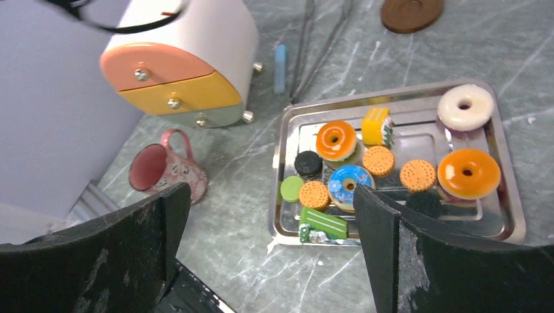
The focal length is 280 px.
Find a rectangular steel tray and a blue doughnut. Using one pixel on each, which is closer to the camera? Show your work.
Rectangular steel tray: pixel (493, 221), depth ≈ 36.2 cm
Blue doughnut: pixel (351, 175), depth ≈ 42.9 cm
Depths: 36.2 < 42.9
Answer: rectangular steel tray
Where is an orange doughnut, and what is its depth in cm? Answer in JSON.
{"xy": [468, 171], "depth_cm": 37.9}
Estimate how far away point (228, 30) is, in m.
0.465
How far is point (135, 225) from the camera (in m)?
0.095
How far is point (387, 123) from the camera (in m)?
0.433
